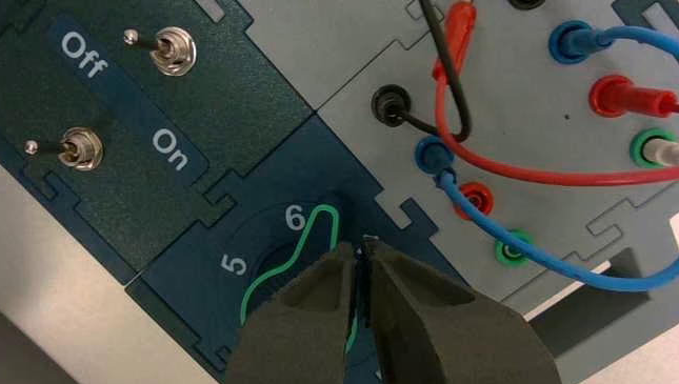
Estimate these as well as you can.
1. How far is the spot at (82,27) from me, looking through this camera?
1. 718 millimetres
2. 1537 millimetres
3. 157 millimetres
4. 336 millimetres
3
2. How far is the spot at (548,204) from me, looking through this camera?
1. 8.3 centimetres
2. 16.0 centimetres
2
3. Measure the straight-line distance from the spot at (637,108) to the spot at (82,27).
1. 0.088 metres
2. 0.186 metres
2
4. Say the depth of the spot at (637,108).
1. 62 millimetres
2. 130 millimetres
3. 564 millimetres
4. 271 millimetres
2
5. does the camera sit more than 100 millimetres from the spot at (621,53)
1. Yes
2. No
1
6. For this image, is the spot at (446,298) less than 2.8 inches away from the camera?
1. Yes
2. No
2
